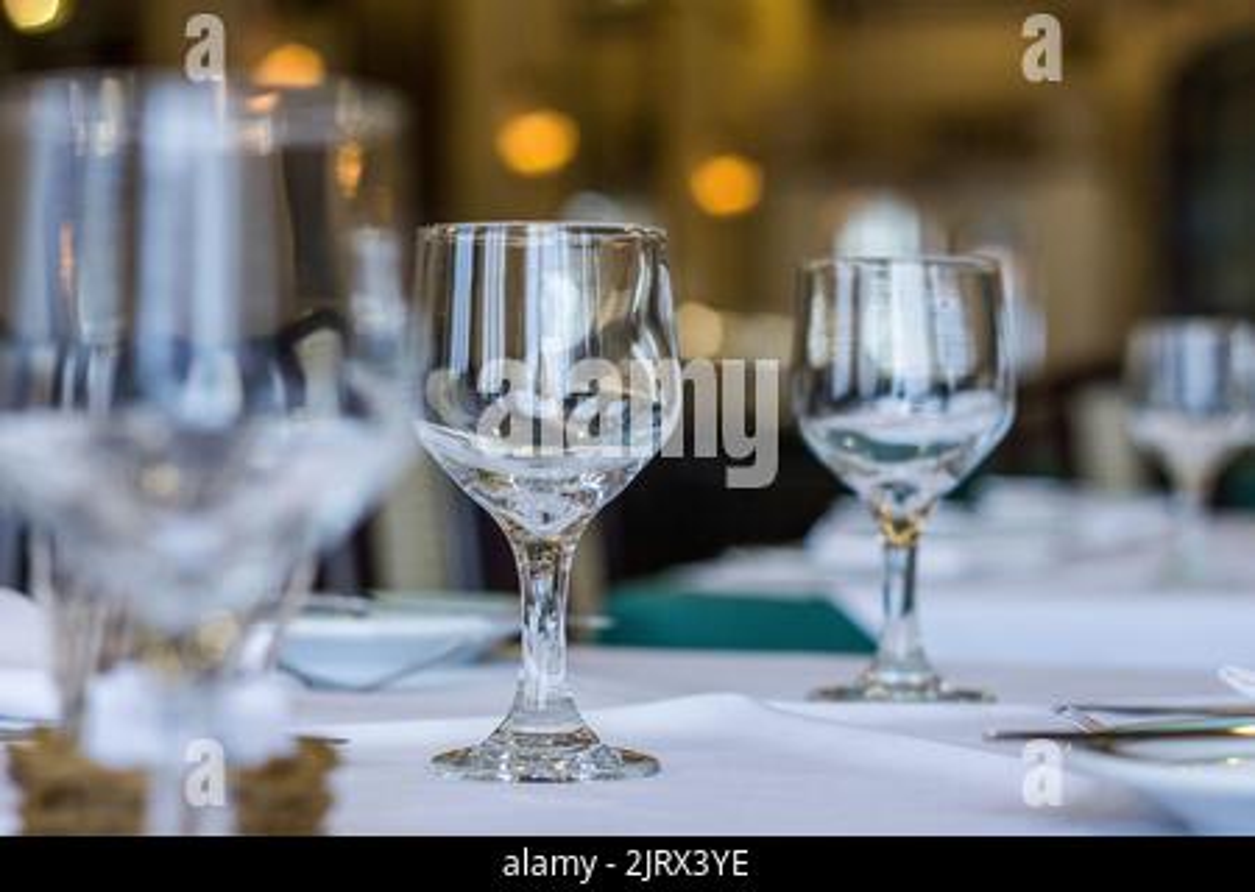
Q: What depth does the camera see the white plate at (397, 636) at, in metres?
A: 1.165
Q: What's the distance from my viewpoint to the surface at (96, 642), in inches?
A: 32.6
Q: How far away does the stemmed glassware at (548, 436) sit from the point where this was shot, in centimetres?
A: 96.2
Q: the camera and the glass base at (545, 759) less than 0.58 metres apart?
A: nope
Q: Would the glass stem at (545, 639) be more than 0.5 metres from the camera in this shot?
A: yep
